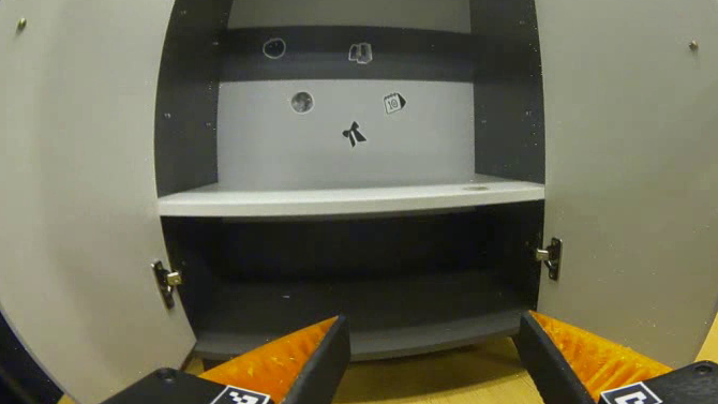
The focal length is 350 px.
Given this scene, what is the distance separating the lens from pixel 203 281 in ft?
1.457

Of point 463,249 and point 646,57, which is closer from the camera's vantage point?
point 646,57

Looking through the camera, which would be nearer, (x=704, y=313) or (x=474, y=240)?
(x=704, y=313)

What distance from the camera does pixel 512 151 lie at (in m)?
0.464

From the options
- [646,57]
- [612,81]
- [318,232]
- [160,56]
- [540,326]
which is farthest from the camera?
[318,232]

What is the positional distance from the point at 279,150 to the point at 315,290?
0.279 meters

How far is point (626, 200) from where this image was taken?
23.7cm

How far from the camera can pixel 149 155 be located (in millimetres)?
302

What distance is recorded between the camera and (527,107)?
40.2 cm

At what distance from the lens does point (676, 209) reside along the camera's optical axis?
179 mm

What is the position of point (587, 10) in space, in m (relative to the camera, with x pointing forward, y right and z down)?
(0.237, 0.228, -0.226)

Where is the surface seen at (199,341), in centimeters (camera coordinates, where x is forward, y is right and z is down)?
(36.5, -21.1, 20.1)

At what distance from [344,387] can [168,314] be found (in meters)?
0.283

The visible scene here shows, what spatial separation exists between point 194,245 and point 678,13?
0.603 metres

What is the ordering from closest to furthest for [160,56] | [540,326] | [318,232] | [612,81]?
1. [540,326]
2. [612,81]
3. [160,56]
4. [318,232]

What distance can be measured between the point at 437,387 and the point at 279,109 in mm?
572

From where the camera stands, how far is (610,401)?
59 millimetres

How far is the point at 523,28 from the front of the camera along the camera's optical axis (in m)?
0.377

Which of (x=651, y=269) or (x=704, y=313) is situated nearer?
(x=704, y=313)

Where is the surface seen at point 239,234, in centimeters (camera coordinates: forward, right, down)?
(59.1, -21.9, 6.9)

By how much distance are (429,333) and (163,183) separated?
371 mm

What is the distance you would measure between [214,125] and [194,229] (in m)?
0.226

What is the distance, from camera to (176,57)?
0.347 metres
